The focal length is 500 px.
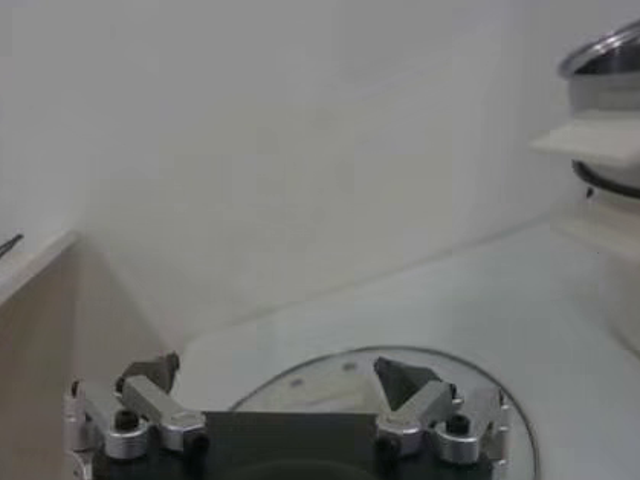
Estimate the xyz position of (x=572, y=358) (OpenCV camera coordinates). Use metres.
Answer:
(0.203, 0.097, 0.434)

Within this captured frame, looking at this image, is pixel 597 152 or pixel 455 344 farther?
pixel 455 344

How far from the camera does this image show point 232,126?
1.979 feet

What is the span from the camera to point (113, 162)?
2.000 feet

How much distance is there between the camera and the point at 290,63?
0.58 m

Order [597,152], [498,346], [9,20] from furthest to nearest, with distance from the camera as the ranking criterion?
1. [9,20]
2. [498,346]
3. [597,152]

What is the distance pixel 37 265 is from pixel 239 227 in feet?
0.81

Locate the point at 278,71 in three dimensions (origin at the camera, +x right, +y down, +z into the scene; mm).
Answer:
(-50, -197, 586)

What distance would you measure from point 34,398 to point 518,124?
2.534ft

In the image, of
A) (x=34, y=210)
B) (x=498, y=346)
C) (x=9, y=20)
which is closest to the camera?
(x=498, y=346)

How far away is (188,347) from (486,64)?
50.7cm

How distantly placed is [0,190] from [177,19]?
1.054 ft

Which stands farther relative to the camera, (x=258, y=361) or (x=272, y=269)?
(x=272, y=269)

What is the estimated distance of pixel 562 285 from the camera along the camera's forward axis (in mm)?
530

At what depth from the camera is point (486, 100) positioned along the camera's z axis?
2.001ft

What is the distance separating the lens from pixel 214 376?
1.894 feet

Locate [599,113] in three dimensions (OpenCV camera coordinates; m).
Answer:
(0.167, -0.076, 0.324)

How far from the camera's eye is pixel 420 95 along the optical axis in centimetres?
60.4

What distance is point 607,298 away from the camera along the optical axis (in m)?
0.49

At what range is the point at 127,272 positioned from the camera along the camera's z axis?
660mm

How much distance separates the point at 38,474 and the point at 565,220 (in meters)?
0.84

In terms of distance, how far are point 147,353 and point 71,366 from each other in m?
0.12

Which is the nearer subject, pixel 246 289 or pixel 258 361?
pixel 258 361
